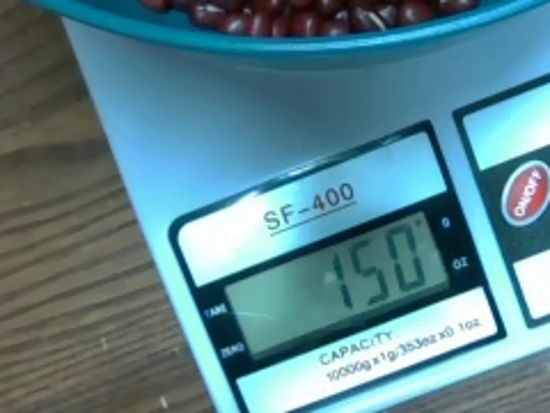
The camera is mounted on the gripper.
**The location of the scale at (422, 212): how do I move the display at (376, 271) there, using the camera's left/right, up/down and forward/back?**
0.4 inches right, 0.6 inches up, 0.1 inches back

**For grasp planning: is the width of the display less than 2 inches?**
yes

